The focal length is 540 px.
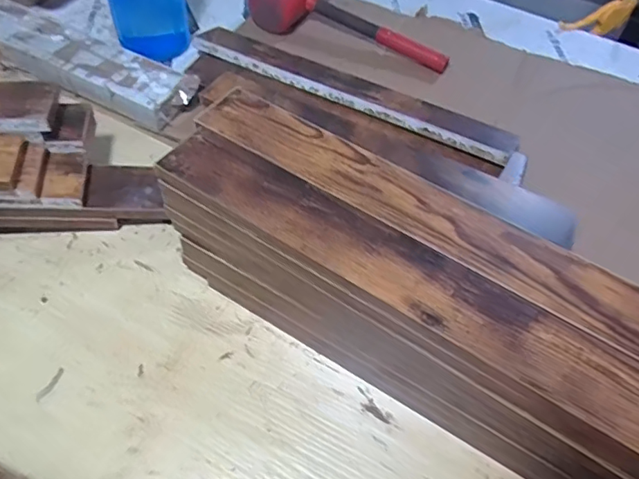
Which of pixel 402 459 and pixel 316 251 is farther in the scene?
pixel 402 459

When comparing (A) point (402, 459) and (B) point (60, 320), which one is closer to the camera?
(A) point (402, 459)

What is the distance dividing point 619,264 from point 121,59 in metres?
1.008

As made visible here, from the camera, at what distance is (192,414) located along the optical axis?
46.9 cm

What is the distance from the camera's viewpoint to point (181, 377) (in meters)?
0.489

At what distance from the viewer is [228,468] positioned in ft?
1.454

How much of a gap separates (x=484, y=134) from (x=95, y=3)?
65.0 cm

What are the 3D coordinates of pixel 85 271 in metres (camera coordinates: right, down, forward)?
(-0.240, 0.033, 0.552)

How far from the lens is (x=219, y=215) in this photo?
17.23 inches

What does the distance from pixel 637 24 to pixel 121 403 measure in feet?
5.987

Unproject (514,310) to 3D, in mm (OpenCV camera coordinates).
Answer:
(138, 50, 381)

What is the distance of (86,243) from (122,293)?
0.074m

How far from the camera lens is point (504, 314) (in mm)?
378

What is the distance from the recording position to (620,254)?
109.1 centimetres

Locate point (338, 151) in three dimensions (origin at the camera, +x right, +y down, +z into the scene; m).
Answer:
(0.016, -0.077, 0.469)

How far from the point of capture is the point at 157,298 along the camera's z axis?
53.9 cm

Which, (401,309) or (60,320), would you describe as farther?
(60,320)

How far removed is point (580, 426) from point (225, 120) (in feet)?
1.199

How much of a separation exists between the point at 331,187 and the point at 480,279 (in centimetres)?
13.8

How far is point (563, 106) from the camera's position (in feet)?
2.962

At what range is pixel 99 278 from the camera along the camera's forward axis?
0.549m

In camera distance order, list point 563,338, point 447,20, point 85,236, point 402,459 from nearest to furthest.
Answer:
point 563,338, point 402,459, point 85,236, point 447,20

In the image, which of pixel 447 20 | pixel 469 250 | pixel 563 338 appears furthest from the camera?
pixel 447 20
